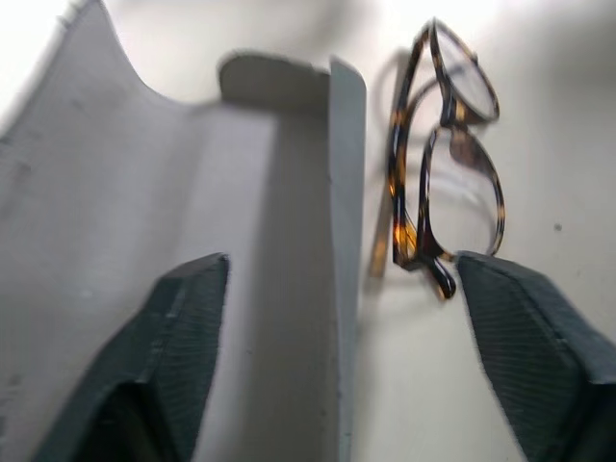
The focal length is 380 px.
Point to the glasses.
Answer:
(452, 184)

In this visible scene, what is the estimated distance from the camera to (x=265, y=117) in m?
0.165

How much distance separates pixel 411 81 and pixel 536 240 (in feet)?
0.298

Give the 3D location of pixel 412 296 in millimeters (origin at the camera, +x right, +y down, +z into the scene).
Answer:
(34, 22, 131)

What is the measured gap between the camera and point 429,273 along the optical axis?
0.135m

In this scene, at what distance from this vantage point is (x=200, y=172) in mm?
151

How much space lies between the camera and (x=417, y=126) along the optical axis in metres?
0.167

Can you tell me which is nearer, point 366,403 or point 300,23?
point 366,403

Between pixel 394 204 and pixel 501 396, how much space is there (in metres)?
0.082

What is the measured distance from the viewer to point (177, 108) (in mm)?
166

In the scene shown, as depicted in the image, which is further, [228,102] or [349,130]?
[228,102]

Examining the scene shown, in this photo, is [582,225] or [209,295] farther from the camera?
[582,225]

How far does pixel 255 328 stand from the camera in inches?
4.81

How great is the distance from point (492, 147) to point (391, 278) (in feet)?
0.257

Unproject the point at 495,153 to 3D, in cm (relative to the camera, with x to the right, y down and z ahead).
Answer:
(7.8, -3.4, 16.2)

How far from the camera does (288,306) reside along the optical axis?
0.128 m

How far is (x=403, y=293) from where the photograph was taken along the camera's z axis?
0.132 metres

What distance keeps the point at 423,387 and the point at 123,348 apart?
0.089 meters
